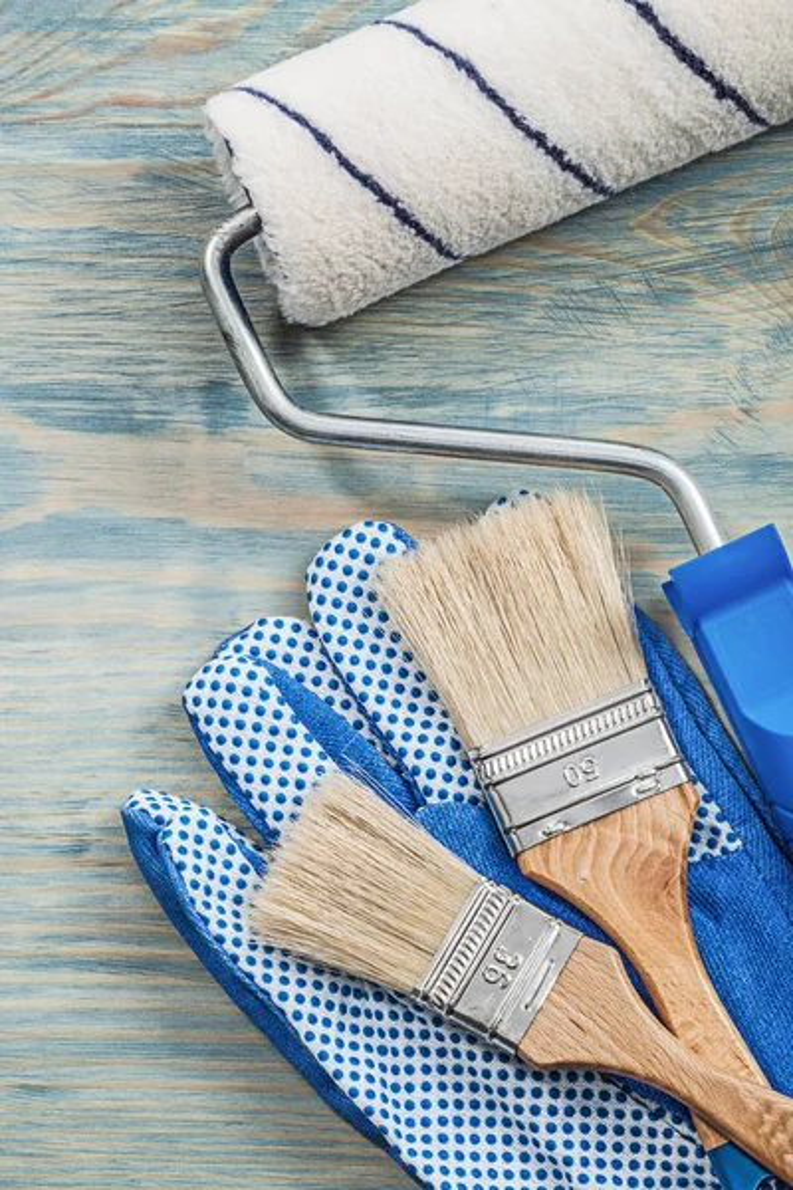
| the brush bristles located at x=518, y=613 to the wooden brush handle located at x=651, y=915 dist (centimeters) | 8.6 |
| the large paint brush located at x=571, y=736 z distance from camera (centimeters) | 58.8 |
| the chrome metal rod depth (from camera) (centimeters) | 59.9 |
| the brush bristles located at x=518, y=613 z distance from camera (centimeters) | 59.7 |
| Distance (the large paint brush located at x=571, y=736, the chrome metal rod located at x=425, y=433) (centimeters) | 8.9 |
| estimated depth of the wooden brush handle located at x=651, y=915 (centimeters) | 58.3 |
